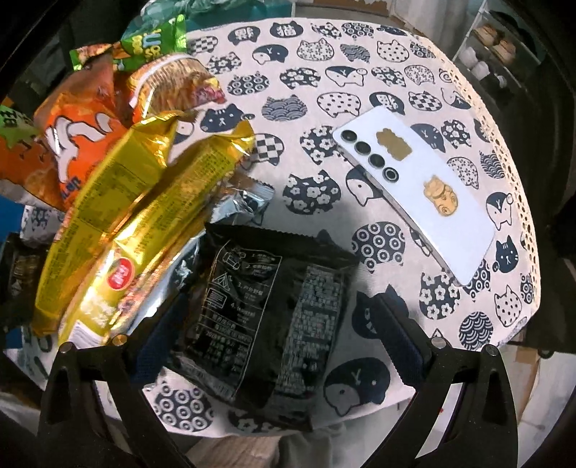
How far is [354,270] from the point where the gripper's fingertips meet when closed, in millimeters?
49

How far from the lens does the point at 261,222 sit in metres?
0.148

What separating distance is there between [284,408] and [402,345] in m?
0.069

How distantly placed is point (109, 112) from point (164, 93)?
0.048m

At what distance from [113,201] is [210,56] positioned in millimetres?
213

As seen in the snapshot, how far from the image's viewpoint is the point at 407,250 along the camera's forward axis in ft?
0.449

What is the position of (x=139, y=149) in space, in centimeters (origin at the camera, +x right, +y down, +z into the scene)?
(-6.1, -3.7, 7.9)

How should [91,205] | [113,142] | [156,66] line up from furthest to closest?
1. [156,66]
2. [113,142]
3. [91,205]

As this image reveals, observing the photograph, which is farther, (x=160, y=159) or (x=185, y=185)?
(x=185, y=185)

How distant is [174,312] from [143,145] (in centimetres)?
7.7

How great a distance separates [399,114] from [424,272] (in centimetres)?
14.8

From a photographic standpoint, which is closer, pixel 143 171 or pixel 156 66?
pixel 143 171

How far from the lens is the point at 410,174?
0.143 meters

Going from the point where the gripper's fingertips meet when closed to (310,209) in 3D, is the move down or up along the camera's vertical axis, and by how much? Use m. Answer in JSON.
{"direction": "up", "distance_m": 0.053}

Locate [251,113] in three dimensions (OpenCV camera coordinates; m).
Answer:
(-0.024, -0.105, 0.174)

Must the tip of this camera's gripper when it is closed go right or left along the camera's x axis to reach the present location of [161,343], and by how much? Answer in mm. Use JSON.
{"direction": "left", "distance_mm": 50}

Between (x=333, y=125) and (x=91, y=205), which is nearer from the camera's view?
(x=91, y=205)

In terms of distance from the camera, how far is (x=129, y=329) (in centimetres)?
10.0

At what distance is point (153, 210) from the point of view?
10.6 cm

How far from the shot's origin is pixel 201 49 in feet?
0.608

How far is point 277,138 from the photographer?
0.549ft

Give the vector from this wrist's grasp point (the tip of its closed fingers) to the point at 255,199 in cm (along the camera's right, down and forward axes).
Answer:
(-1.6, -5.8, 1.3)

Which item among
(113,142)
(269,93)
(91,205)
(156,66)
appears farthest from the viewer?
(269,93)

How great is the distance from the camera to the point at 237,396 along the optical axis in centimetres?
8.9

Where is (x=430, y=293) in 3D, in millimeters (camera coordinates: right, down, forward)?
(105, 42, 124)

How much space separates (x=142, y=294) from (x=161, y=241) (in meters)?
0.033

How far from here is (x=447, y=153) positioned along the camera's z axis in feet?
0.507
